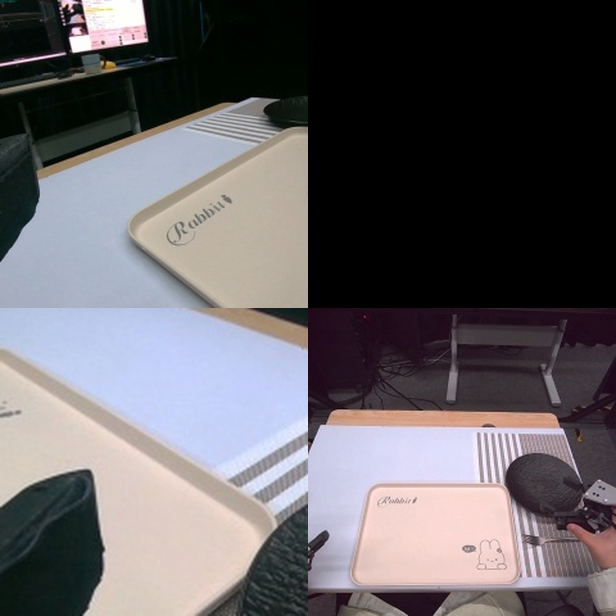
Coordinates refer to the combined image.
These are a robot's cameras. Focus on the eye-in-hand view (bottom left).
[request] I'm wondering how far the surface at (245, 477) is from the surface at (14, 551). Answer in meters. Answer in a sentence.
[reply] The vector from the surface at (14, 551) to the surface at (245, 477) has a length of 0.254m.
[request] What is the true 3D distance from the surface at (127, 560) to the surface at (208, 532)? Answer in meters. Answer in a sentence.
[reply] From the surface at (127, 560) to the surface at (208, 532) it is 0.046m.
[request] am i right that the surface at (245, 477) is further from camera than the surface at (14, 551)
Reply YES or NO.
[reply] YES
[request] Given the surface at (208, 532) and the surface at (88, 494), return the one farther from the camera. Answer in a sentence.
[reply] Of the two, the surface at (208, 532) and the surface at (88, 494), the farther is the surface at (208, 532).
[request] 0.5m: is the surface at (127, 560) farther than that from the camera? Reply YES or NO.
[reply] NO
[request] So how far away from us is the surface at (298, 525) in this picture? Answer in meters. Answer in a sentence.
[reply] The image puts the surface at (298, 525) at a depth of 0.237m.
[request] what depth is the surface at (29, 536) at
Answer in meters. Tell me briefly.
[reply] Measured from the camera, the surface at (29, 536) is 0.074m away.
